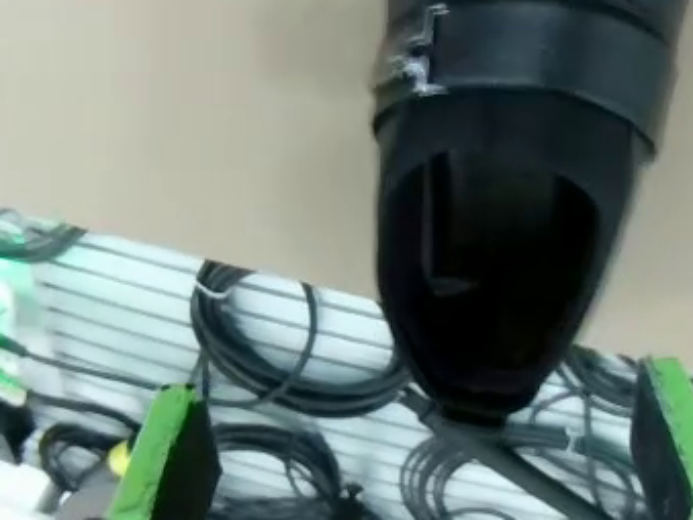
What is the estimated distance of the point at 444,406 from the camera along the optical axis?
225 millimetres

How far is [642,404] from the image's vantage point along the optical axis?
12.1cm

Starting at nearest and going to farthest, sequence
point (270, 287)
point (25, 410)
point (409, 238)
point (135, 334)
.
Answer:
point (409, 238) → point (270, 287) → point (135, 334) → point (25, 410)

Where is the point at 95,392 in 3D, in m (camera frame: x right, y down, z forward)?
(-0.249, 0.131, 0.696)

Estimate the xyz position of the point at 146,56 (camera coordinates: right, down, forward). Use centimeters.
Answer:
(-8.2, -8.1, 28.5)

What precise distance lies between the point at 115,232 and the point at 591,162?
0.254 meters

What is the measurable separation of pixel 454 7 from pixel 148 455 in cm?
12.1

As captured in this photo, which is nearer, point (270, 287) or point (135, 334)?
point (270, 287)

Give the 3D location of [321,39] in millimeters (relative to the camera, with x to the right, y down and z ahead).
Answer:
(-10, -80, 261)

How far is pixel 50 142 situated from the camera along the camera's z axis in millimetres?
326

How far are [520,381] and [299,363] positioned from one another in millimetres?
366

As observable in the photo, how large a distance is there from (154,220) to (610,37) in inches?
9.40

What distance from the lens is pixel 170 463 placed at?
0.116 meters

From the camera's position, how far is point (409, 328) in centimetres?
22.3

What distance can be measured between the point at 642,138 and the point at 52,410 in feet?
2.403

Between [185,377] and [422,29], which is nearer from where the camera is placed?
[422,29]

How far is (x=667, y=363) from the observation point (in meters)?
0.118

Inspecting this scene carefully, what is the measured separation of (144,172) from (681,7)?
0.236 metres

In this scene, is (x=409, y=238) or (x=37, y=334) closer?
(x=409, y=238)

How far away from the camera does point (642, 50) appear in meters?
0.159

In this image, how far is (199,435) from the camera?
0.432 feet

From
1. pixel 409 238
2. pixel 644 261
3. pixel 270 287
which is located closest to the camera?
pixel 409 238

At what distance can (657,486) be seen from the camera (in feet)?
0.364
